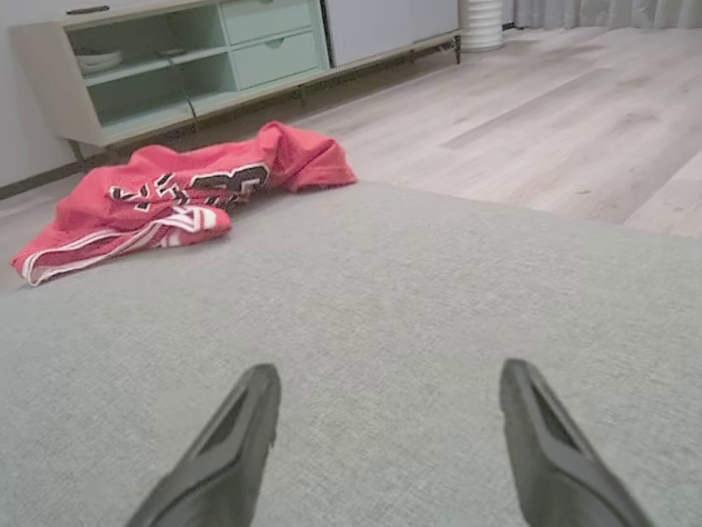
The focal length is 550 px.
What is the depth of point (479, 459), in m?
0.216
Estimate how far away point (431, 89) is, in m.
2.504
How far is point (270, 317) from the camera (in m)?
0.329
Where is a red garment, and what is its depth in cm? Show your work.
Position in the image: (146, 204)
Opposite edges: (46, 228), (342, 149)
Size in pixels = sqrt((342 - 46)^2 + (228 - 149)^2) = 306 px
True size: about 28.0 cm
Distance = focal length * true size / size in pixels = 550 * 28.0 / 306 = 50.3 cm
